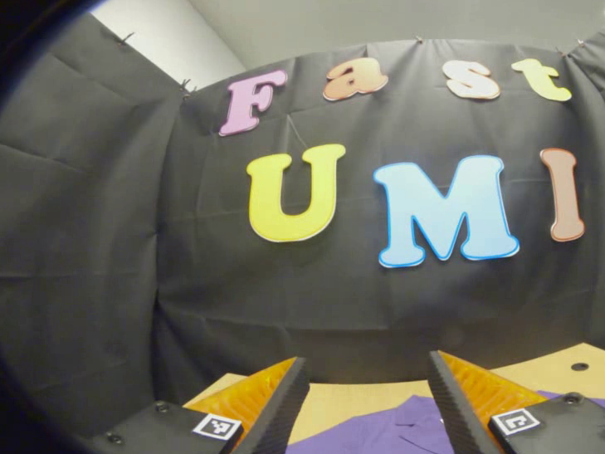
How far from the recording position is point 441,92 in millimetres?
781

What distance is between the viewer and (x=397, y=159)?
785 millimetres

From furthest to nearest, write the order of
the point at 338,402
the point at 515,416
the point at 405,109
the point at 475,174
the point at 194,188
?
1. the point at 194,188
2. the point at 405,109
3. the point at 475,174
4. the point at 338,402
5. the point at 515,416

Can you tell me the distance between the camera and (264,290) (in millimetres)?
850

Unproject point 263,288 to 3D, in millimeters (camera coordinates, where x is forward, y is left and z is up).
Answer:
(854, 135, -226)

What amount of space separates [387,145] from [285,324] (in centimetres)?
74.3

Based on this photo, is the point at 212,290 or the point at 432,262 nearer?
the point at 432,262

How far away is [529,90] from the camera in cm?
61.4

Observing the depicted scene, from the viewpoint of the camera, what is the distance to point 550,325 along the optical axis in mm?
488

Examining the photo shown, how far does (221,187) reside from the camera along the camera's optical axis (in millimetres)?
1064

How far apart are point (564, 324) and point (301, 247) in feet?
3.030

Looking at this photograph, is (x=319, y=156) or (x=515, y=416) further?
(x=319, y=156)

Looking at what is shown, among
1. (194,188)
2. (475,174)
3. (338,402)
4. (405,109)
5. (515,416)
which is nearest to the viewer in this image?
(515,416)

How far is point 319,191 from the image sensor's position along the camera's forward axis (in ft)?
2.835

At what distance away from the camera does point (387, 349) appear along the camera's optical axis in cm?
65.4

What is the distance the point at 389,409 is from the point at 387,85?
4.029ft

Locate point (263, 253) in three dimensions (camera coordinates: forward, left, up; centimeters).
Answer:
(88.6, 13.3, -9.9)

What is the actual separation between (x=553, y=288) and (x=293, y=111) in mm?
1231

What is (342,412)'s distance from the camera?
481 mm

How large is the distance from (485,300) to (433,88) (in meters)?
0.881

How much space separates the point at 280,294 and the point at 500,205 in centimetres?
73.5

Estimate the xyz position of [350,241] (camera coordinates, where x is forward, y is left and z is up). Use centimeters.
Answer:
(77.1, -14.1, -4.7)
